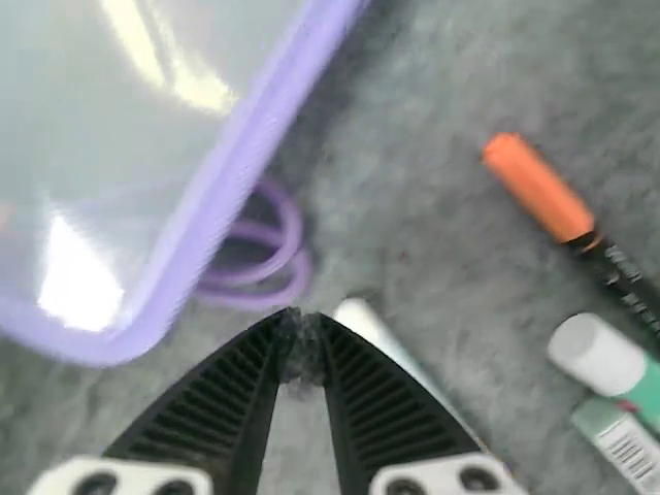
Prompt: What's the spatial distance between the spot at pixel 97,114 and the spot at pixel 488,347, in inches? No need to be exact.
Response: About 6 in apart.

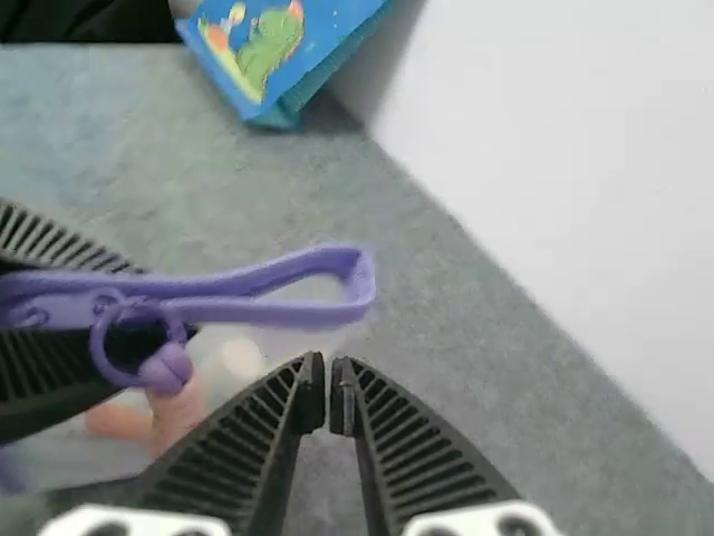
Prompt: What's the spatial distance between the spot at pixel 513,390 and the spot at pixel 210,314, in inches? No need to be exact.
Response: About 14 in apart.

